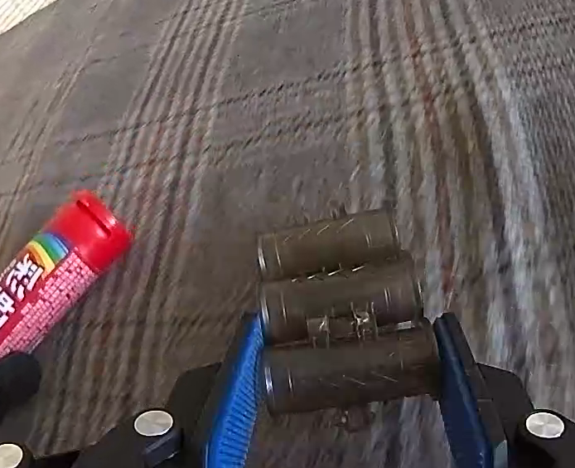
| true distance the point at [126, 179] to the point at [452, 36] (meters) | 0.156 |
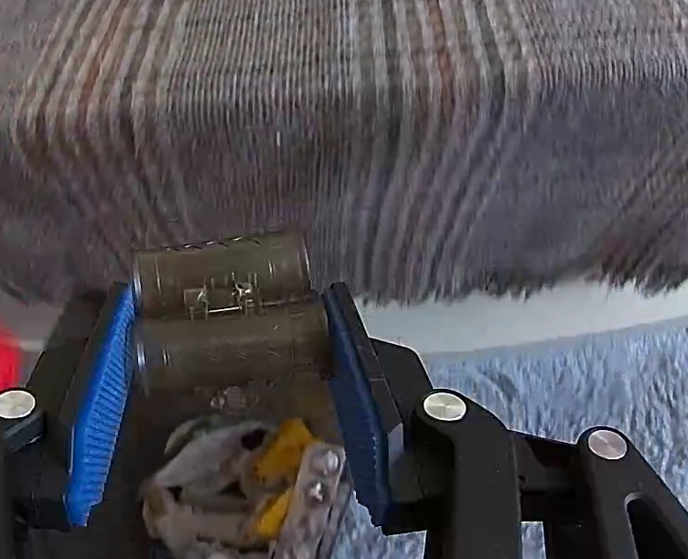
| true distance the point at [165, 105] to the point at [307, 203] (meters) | 0.067 |
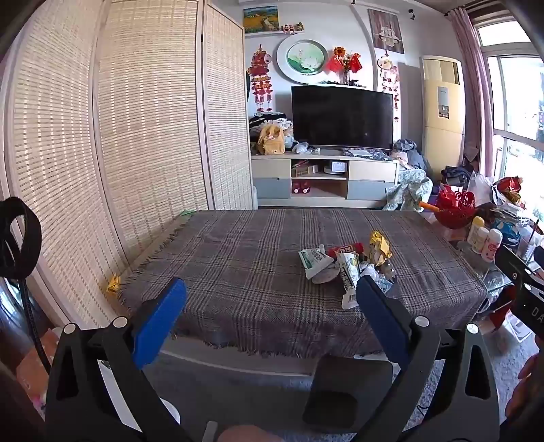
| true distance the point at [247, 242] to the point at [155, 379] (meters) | 0.616 |
